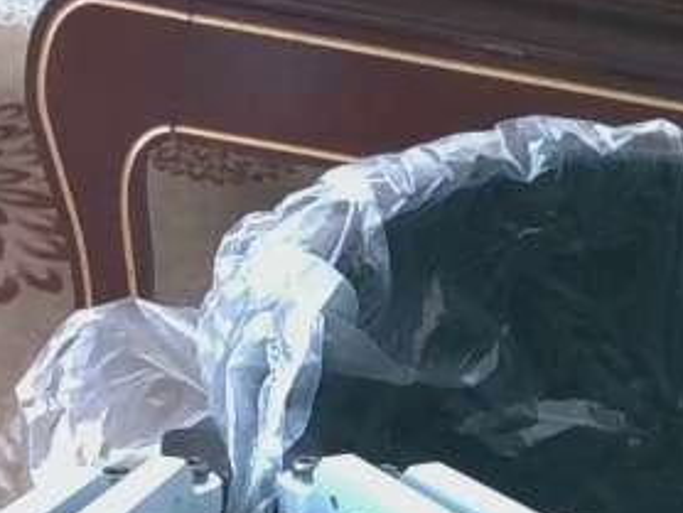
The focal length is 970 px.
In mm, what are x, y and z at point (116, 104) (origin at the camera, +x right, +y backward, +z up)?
(-169, -708, 114)

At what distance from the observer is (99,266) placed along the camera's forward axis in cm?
78.7

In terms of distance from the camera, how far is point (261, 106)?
71.5cm

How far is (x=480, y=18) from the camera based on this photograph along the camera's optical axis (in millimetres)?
685

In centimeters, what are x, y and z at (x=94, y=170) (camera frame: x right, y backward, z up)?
(-19.4, -73.8, 6.7)

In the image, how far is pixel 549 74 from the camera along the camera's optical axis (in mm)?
712

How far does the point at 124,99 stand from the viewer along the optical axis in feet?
2.32

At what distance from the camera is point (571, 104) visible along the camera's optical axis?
0.72 meters

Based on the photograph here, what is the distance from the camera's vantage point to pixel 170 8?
26.41 inches

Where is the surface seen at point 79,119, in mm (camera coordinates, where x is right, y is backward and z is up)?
(-199, -714, 104)

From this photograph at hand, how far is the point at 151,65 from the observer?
69.3 centimetres

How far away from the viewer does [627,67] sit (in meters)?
0.71
